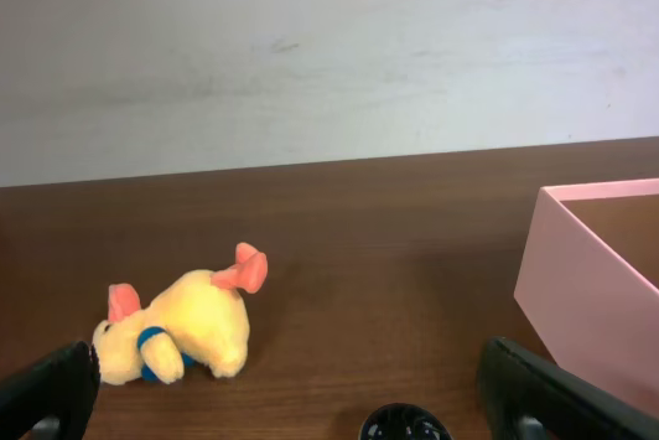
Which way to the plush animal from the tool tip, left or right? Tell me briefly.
The plush animal? left.
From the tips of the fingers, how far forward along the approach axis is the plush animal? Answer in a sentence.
The plush animal is 14.9 cm ahead.
